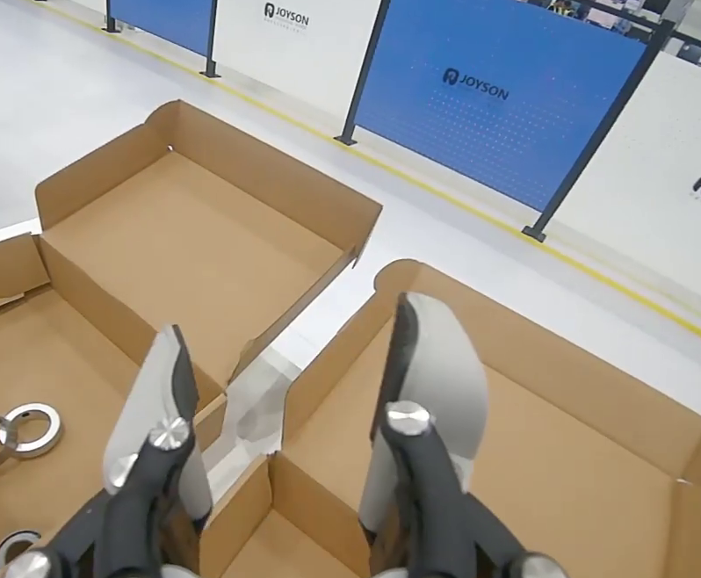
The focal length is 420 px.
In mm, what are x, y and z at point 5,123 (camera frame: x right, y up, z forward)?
(-1942, 978, 2123)

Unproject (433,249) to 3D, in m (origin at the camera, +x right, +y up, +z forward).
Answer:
(0.450, 0.209, 2.385)

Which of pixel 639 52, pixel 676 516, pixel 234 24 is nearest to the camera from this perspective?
pixel 676 516

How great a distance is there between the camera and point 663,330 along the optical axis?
7.862 ft

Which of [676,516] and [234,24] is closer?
[676,516]

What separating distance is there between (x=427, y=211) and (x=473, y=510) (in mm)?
2732

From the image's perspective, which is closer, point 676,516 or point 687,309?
point 676,516

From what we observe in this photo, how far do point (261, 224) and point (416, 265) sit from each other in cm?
17.9

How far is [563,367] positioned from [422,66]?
107.62 inches

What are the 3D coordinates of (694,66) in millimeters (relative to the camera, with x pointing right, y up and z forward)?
(1583, 1025, 2192)

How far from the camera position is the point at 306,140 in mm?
3093

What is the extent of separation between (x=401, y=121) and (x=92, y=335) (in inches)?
113.43

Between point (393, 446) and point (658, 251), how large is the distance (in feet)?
9.720

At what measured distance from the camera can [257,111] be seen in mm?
3309

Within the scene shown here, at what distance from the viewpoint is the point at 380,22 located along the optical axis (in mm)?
2776

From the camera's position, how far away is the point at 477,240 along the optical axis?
2.607m

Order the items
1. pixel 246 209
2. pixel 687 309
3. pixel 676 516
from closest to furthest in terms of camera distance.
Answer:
1. pixel 676 516
2. pixel 246 209
3. pixel 687 309

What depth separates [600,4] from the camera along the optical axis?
2.248 m

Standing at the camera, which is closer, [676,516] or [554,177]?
[676,516]

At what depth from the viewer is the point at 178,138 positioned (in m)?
0.537

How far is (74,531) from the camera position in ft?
0.211

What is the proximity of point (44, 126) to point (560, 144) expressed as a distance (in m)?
2.920

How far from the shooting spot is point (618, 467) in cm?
40.4
